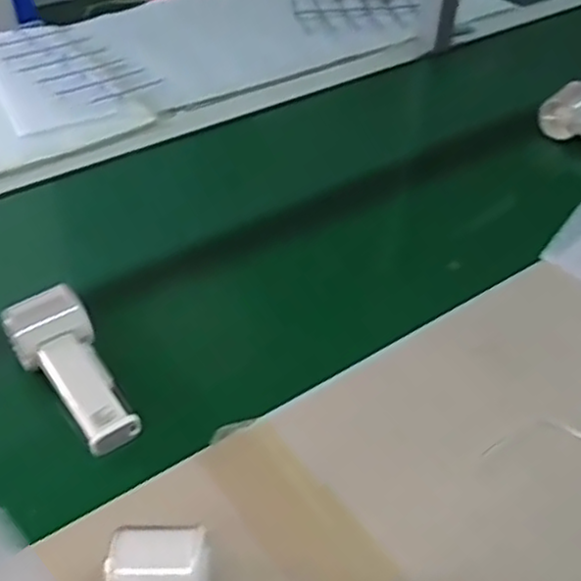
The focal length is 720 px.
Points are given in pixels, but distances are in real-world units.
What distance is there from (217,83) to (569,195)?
48.3cm

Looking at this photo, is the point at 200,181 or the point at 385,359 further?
the point at 200,181

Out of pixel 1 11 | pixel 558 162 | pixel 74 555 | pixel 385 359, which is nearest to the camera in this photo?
pixel 74 555

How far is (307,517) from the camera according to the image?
516 mm

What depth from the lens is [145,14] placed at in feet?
3.485

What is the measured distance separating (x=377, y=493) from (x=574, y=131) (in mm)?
519

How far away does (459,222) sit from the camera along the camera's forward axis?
0.978 meters

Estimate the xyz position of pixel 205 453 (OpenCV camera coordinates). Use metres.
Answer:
(-0.065, 0.125, 0.543)

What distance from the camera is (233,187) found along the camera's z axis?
0.958 m

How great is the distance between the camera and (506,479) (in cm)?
58.3

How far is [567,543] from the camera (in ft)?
1.851

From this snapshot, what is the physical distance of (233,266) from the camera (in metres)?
0.968

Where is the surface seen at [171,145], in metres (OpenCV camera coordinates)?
(-0.149, -0.182, 0.916)

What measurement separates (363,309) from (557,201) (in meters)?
0.293

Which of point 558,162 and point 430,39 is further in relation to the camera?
point 430,39

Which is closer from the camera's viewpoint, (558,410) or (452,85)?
(558,410)

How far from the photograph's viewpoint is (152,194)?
3.168 feet

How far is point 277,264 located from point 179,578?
1.970 feet

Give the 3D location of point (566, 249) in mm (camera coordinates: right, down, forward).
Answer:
(279, -41, 723)

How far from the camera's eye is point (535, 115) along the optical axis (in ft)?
3.022

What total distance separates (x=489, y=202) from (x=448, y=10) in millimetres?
291

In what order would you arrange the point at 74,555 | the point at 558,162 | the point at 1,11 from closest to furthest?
the point at 74,555 < the point at 558,162 < the point at 1,11

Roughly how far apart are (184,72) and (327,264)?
33.0 cm
